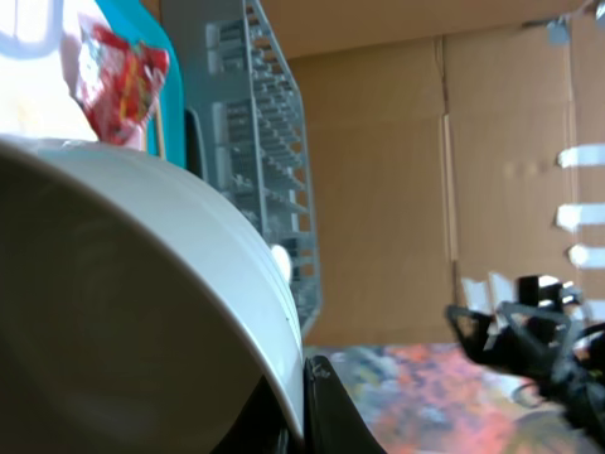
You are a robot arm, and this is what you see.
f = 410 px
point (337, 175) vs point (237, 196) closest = Point (237, 196)
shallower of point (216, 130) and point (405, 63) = Point (216, 130)
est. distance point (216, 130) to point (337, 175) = 0.63 m
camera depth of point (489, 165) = 1.02 m
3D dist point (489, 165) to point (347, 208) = 0.37 m
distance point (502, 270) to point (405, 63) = 0.58 m
